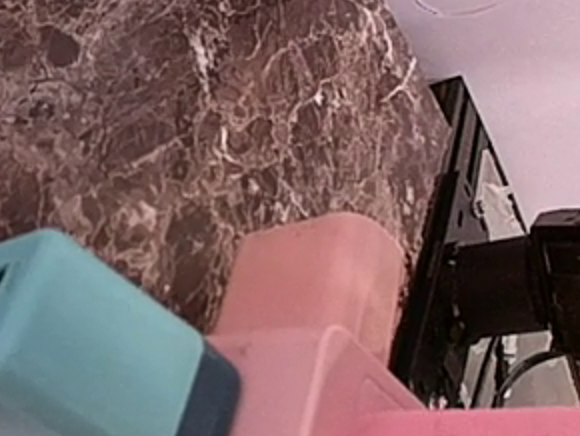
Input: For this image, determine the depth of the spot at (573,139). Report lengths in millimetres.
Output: 611 millimetres
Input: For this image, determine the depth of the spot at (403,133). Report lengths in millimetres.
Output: 456 millimetres
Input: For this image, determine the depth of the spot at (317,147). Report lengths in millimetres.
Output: 356 millimetres
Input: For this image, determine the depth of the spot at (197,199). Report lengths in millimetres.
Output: 269 millimetres
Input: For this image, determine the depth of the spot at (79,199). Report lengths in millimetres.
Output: 220 millimetres
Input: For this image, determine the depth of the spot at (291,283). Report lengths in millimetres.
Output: 159 millimetres
